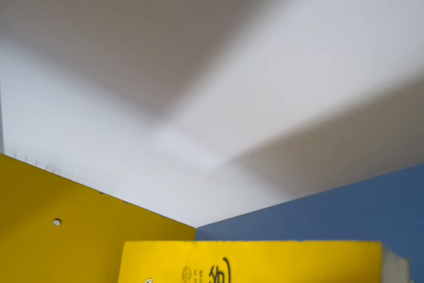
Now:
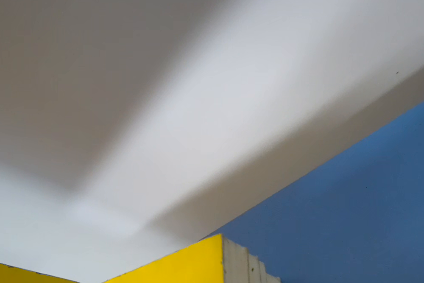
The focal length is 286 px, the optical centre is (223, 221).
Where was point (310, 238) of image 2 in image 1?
out of view
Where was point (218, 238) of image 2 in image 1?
[374, 247]
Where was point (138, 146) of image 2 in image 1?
[238, 73]
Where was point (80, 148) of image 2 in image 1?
[172, 71]
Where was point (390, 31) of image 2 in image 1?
out of view
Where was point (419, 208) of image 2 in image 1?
out of view
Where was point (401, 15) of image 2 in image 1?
out of view
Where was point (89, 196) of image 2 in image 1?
[175, 126]
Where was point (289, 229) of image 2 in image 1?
out of view
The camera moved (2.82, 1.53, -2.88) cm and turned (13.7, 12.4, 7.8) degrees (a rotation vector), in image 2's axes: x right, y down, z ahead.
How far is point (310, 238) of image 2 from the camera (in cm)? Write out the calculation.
Same point in image 1: out of view, so can't triangulate
Depth by eye ≈ 16.0 cm
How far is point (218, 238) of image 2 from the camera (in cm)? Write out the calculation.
Same point in image 1: (374, 247)
Lens distortion: small
Without the rotation = (374, 247) rotated by (-13.7, -12.4, -7.8) degrees = (313, 297)
Parallax in x = 313 - 218 = 95 px
Pixels from centre = 313 - 223 = 90 px
Depth = (focal length × move right - pixels from centre × move ahead) / parallax = (286 × 2.82 - 90 × (-2.88)) / 95 = (806.52 - (-259.2)) / 95 = 1065.72 / 95 = 11.2 cm
